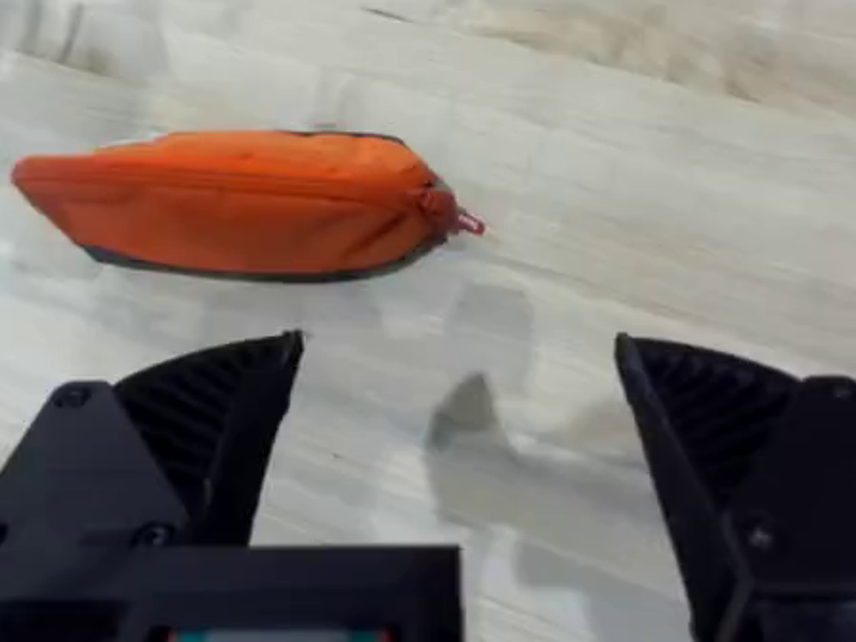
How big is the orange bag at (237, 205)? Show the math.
Physical size: about 23.0 cm
Endpoints: (35, 205), (455, 205)
Apparent size = 455 - 35 = 420 px
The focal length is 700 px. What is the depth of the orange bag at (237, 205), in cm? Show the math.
Distance = focal length * physical size / apparent size = 700 * 23.0 / 420 = 38.3 cm
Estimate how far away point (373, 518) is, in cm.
40.7
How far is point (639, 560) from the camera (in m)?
0.383
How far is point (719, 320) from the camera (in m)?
0.395
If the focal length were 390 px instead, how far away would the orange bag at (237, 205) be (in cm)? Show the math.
Distance = focal length * physical size / apparent size = 390 * 23.0 / 420 = 21.4 cm
